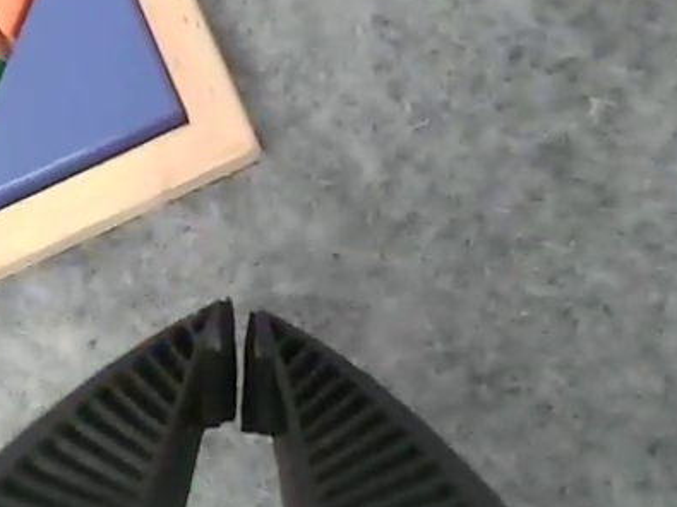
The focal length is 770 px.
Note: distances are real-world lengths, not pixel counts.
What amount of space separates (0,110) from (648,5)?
11.6 centimetres

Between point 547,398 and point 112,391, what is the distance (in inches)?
2.85

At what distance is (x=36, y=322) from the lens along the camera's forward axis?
0.469ft

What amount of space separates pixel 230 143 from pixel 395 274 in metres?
0.04

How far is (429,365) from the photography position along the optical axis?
13.6cm

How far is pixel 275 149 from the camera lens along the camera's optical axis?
140 millimetres

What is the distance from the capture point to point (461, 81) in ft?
0.45

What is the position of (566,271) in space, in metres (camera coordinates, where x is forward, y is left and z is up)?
(0.135, -0.039, -0.003)

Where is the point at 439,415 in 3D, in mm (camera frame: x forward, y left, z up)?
(136, -17, -28)

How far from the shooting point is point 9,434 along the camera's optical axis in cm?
14.3

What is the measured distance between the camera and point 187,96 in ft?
0.44

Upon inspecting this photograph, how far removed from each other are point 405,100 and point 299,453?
0.07m

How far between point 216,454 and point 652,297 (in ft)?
0.26

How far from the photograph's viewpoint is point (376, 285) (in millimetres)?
138

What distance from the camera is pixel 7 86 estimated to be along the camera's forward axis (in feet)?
0.44

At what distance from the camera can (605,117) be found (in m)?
0.14

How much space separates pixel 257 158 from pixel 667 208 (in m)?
0.07

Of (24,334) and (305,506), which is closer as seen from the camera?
(305,506)

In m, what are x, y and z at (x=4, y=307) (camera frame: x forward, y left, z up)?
(0.144, 0.063, -0.010)

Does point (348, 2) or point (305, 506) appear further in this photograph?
point (348, 2)
